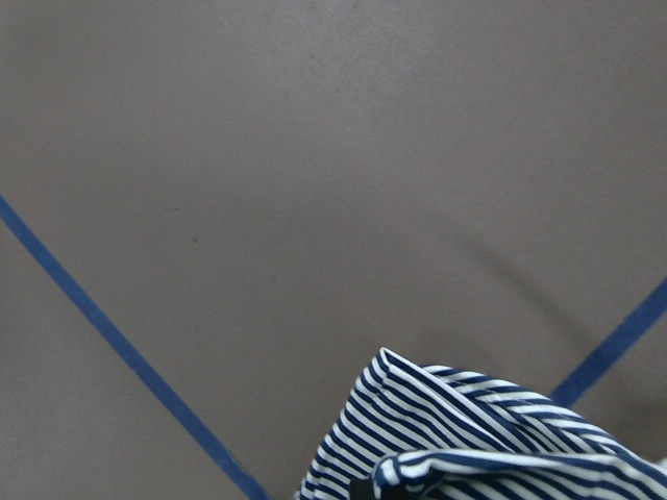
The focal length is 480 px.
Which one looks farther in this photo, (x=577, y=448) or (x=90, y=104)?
(x=90, y=104)

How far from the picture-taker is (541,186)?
0.740 ft

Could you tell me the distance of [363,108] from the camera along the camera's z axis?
9.77 inches

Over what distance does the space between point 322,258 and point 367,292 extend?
0.094ft

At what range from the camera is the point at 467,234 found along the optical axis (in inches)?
9.12

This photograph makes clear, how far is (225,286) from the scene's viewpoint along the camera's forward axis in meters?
0.259

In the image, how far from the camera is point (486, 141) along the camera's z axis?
0.233 meters

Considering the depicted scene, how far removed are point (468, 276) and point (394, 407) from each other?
2.77 inches

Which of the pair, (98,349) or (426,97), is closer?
(426,97)

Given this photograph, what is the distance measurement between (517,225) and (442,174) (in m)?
0.043

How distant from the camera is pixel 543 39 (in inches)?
9.05

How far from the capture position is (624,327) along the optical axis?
8.41 inches

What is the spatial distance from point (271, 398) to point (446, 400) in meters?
0.091

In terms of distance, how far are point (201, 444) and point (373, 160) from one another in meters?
0.174

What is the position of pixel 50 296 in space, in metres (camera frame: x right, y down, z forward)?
(-0.167, 0.028, 0.283)

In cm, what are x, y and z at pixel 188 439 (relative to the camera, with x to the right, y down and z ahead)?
(-7.9, 10.2, 25.8)

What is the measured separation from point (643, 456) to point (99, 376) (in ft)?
0.902

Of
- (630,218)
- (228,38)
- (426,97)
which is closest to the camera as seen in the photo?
(630,218)

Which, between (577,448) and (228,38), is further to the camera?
(228,38)

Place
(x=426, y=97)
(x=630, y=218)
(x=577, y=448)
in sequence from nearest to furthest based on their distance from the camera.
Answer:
(x=577, y=448)
(x=630, y=218)
(x=426, y=97)

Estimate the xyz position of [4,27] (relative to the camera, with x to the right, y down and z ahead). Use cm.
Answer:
(-21.1, -14.1, 30.5)

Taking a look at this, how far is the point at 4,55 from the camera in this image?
304 mm

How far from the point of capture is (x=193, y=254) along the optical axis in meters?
0.265
